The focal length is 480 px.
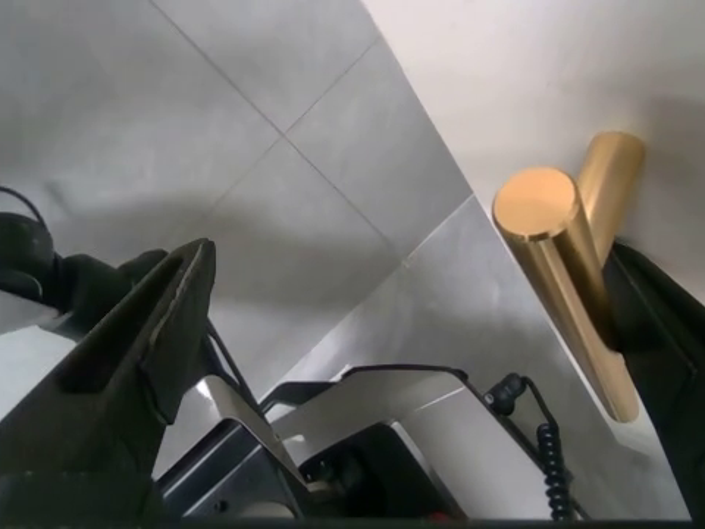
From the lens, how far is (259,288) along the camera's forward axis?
780 millimetres

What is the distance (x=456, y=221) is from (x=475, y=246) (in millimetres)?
64

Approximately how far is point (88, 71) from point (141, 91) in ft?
0.163

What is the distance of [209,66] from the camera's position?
1.695ft

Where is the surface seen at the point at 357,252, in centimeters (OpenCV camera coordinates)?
(1.0, -2.1, 80.6)

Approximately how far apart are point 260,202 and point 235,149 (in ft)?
0.295

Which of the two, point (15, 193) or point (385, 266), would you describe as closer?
point (15, 193)

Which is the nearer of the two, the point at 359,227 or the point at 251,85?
the point at 251,85

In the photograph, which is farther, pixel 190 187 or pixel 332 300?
pixel 332 300

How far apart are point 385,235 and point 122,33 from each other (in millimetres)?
470

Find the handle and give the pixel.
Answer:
(567, 279)

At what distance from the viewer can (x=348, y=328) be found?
0.930 meters

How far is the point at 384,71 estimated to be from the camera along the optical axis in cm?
59.8

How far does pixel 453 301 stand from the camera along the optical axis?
2.807 feet

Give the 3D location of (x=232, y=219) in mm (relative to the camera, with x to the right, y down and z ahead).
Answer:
(-163, -61, 667)

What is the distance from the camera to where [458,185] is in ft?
2.610

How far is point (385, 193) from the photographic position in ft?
2.433

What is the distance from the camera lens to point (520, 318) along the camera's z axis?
77.6 centimetres
